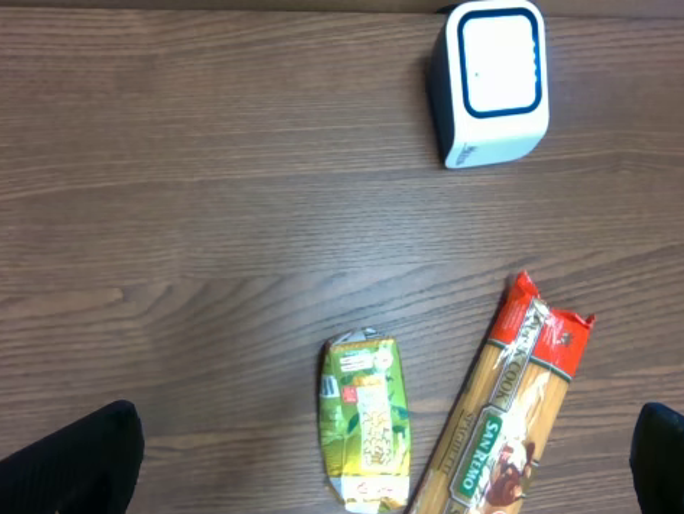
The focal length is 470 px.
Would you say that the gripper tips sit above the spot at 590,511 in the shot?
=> Yes
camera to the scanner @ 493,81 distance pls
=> About 39.0cm
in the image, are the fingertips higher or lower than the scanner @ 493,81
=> Lower
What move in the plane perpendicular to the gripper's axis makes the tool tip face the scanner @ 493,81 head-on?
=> 9.3cm right, then 3.5cm up
